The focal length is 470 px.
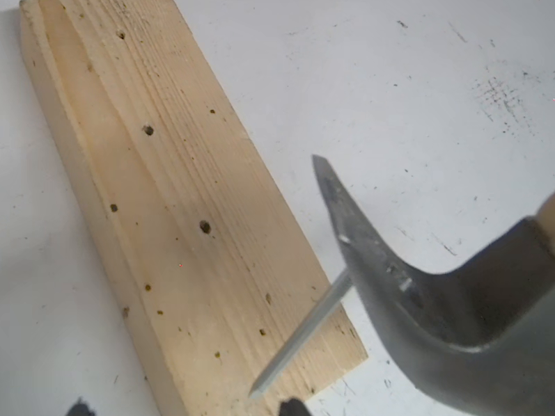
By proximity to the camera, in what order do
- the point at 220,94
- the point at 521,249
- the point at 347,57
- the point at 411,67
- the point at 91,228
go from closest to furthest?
the point at 521,249 < the point at 91,228 < the point at 220,94 < the point at 347,57 < the point at 411,67

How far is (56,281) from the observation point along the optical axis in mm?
197

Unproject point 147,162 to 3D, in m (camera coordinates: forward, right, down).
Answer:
(0.194, -0.056, -0.019)

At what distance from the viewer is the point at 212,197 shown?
20.2cm

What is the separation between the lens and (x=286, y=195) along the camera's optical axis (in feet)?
0.888

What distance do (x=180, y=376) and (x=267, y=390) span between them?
0.033m

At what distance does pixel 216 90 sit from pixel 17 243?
0.377 feet

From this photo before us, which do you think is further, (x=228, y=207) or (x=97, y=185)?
(x=228, y=207)

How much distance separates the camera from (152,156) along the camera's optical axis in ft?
0.645

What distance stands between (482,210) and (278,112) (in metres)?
0.143

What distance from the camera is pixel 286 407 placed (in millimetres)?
98

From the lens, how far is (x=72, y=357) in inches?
7.45

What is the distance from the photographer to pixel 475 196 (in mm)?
335

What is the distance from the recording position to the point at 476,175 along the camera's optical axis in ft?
1.132

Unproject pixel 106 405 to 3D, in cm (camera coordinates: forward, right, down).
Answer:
(18.9, -7.0, 7.5)

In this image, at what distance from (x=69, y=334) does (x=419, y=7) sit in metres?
0.360

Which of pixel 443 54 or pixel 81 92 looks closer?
pixel 81 92
